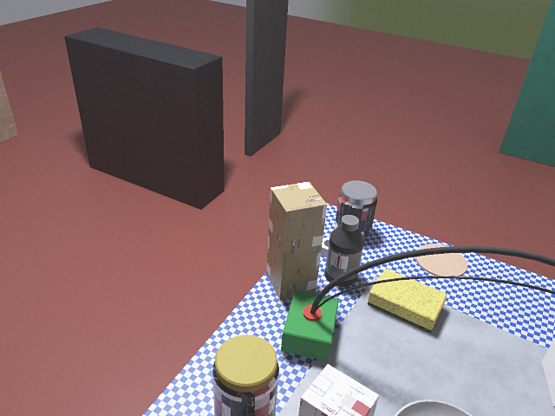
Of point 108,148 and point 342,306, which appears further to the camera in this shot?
point 108,148

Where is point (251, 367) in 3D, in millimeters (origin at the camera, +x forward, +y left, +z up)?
(574, 30, -189)

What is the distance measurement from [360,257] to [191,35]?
418.2 cm

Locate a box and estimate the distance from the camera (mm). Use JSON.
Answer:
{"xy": [295, 238], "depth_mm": 765}

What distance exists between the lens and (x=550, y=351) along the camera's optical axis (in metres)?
0.73

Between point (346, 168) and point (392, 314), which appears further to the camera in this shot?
point (346, 168)

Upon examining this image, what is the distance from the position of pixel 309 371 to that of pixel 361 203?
1.146ft

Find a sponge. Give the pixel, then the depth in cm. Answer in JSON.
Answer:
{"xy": [408, 301], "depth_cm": 80.1}

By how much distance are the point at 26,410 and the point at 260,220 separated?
1156mm

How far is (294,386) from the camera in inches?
27.48

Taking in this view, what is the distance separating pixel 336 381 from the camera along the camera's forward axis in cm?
64.6

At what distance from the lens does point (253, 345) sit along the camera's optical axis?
60.2cm

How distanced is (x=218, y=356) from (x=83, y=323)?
4.075 ft

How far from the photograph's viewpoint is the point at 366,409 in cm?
61.4

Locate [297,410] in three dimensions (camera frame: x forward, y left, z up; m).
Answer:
(0.664, -0.028, -0.277)

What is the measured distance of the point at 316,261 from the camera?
81.2 cm

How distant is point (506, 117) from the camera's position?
10.865 ft

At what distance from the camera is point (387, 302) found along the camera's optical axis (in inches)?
31.75

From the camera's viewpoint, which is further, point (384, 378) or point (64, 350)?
point (64, 350)
